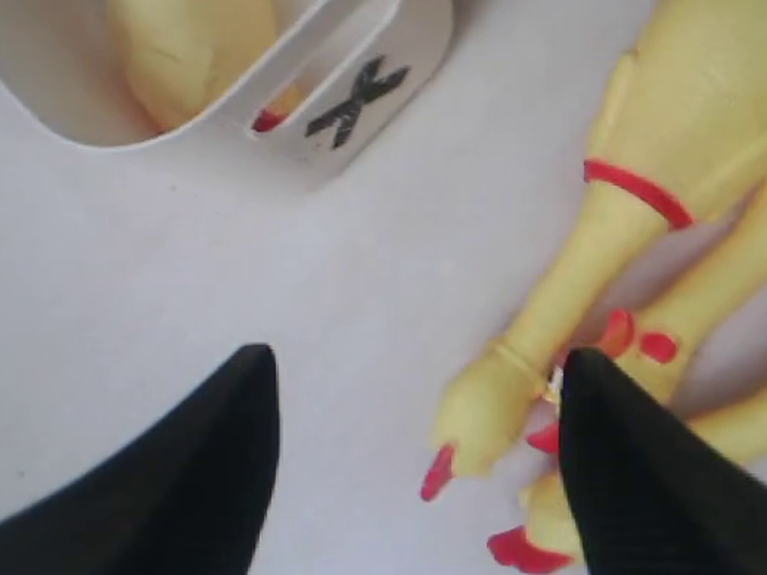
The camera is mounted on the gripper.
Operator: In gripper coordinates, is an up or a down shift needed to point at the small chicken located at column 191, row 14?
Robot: Move the gripper up.
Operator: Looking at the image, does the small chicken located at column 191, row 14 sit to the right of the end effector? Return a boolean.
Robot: false
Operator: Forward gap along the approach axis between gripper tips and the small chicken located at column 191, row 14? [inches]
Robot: 9.6 inches more.
